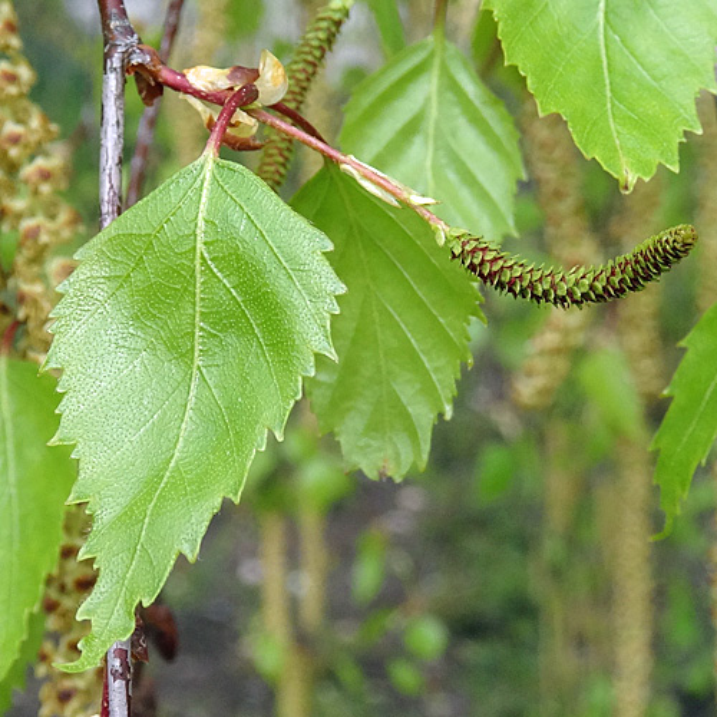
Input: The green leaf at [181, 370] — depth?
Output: about 5.4 inches
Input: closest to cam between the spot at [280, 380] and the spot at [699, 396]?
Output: the spot at [280, 380]
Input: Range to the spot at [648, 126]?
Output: about 5.9 inches
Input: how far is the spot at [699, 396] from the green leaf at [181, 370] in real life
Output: about 2.6 inches
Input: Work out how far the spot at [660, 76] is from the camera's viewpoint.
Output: about 6.0 inches
